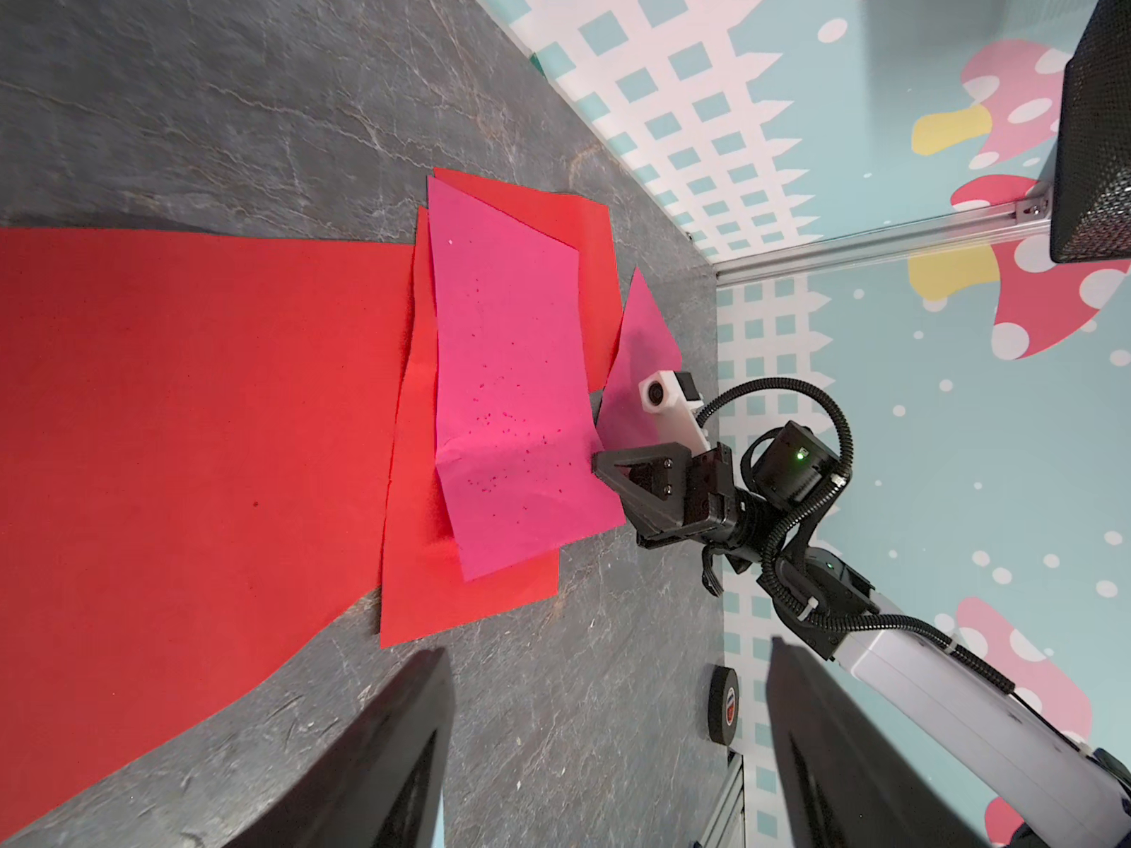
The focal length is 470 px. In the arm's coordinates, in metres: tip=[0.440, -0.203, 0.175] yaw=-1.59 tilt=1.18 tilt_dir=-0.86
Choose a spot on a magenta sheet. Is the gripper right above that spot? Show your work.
Magenta sheet: at (649, 351)
Going straight down, the gripper lands at: (223, 606)
Offset right in the picture: about 0.359 m
Offset up in the picture: about 0.188 m
Picture right, in the arm's axes = (cos(yaw), sin(yaw)) = (cos(-1.59), sin(-1.59)) = (-0.019, -1.000)
Picture up, in the arm's axes = (-sin(yaw), cos(yaw)) = (1.000, -0.019)
Move = offset right * picture right + offset up * picture up = 0.359 * (-0.019, -1.000) + 0.188 * (1.000, -0.019) = (0.181, -0.363) m
Goal = tip + move = (0.440, -0.203) + (0.181, -0.363) = (0.621, -0.566) m
Length of the move = sqrt(0.181^2 + (-0.363)^2) = 0.406 m
Lined up (within 0.02 m)? 0.406 >= 0.02, so no
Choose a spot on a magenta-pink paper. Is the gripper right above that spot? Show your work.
Magenta-pink paper: at (527, 499)
Going straight down, the gripper lands at: (223, 606)
Offset right in the picture: about 0.166 m
Offset up in the picture: about 0.038 m
Picture right, in the arm's axes = (cos(yaw), sin(yaw)) = (cos(-1.59), sin(-1.59)) = (-0.019, -1.000)
Picture up, in the arm's axes = (-sin(yaw), cos(yaw)) = (1.000, -0.019)
Move = offset right * picture right + offset up * picture up = 0.166 * (-0.019, -1.000) + 0.038 * (1.000, -0.019) = (0.035, -0.167) m
Goal = tip + move = (0.440, -0.203) + (0.035, -0.167) = (0.475, -0.370) m
Length of the move = sqrt(0.035^2 + (-0.167)^2) = 0.171 m
Lined up (within 0.02 m)? 0.171 >= 0.02, so no
